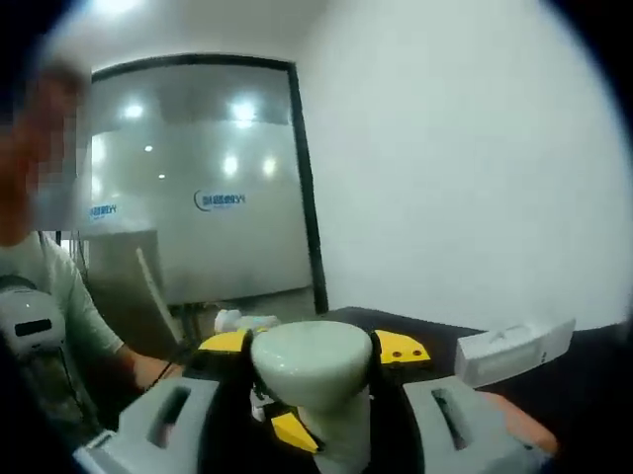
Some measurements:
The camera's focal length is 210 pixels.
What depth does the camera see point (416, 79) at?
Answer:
It's 17.2 inches away.
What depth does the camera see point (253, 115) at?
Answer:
It's 38.2 inches away.
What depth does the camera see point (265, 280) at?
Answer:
It's 36.4 inches away.
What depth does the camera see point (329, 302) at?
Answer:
It's 38.6 inches away.
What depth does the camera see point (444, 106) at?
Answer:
It's 15.4 inches away.
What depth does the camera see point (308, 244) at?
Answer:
It's 40.9 inches away.
